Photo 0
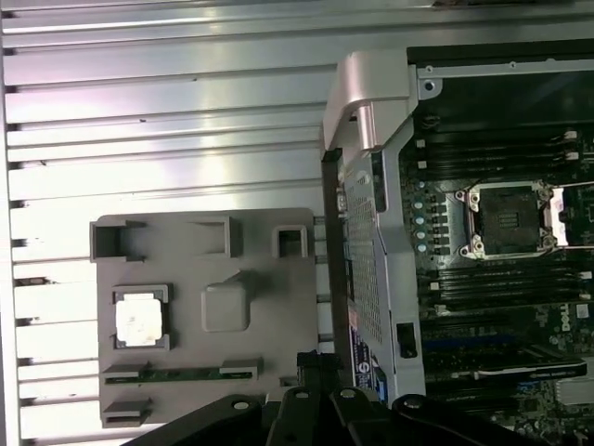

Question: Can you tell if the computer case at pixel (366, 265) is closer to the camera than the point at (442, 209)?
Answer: Yep

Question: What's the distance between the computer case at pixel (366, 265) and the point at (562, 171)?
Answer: 25.4 cm

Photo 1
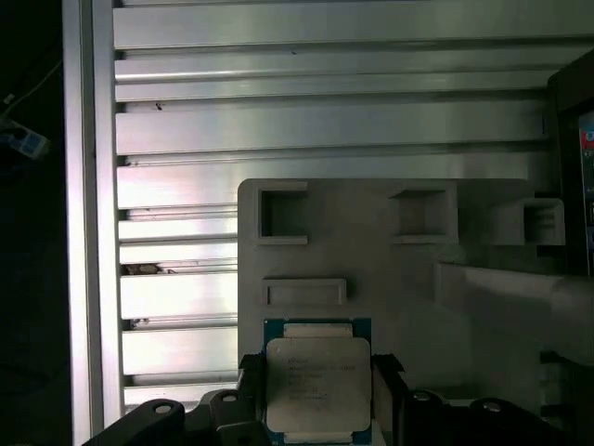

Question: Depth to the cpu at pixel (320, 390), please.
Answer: 14.4 cm

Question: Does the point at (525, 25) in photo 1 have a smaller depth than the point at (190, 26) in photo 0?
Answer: Yep

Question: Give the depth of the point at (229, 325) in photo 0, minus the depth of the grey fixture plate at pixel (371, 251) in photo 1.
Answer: -3.5 cm

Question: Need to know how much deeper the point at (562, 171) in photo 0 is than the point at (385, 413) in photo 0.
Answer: 26.4 cm

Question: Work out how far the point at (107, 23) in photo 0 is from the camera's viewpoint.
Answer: 38.0 cm

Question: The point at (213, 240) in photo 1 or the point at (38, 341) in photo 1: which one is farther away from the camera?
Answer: The point at (38, 341) in photo 1

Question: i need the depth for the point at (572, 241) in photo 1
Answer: 25.7 cm

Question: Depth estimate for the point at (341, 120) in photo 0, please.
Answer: 24.4 cm

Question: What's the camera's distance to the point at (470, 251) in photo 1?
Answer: 26.5 cm

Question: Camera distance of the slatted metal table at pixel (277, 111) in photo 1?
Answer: 27.1 cm

